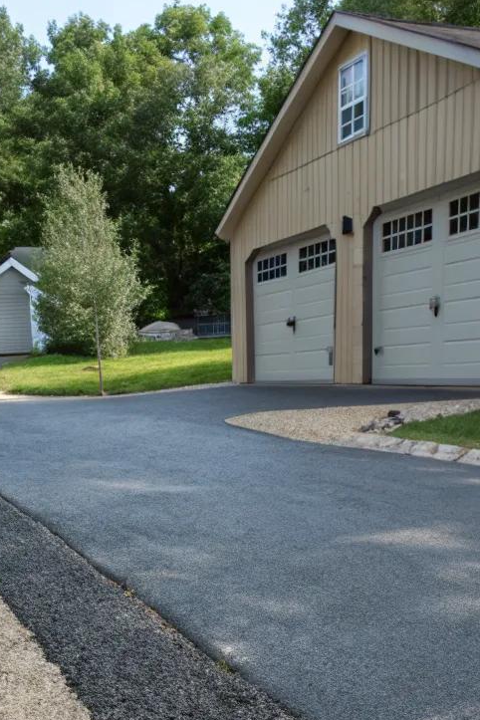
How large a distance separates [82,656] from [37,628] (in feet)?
1.20

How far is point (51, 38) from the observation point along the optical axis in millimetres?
45443

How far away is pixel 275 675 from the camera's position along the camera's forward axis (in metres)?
2.63

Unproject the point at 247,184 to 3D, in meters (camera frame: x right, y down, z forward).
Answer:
(0.08, -3.23, 16.65)

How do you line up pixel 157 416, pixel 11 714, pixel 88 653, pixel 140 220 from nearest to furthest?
1. pixel 11 714
2. pixel 88 653
3. pixel 157 416
4. pixel 140 220

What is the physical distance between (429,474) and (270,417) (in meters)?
3.85

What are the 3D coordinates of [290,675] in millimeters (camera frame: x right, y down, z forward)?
(169, 1038, 2630)

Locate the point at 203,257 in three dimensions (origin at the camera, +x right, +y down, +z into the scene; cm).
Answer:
(-176, -450, 3913)

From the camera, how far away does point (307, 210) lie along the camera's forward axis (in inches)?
589

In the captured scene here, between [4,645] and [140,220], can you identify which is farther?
[140,220]

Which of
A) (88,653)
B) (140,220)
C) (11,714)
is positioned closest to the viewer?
(11,714)

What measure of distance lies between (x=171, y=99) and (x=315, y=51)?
84.0ft

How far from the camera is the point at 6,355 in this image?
31.9 metres

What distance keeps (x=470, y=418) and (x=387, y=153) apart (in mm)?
5742

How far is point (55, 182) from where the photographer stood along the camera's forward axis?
119 feet

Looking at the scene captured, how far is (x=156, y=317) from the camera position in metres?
36.2

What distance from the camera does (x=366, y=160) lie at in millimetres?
13594

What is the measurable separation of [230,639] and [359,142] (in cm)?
1190

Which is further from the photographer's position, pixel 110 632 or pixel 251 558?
pixel 251 558

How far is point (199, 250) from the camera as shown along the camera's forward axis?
128 ft

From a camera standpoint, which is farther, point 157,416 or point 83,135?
point 83,135

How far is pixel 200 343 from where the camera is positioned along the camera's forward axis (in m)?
27.9

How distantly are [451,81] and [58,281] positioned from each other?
15.9m
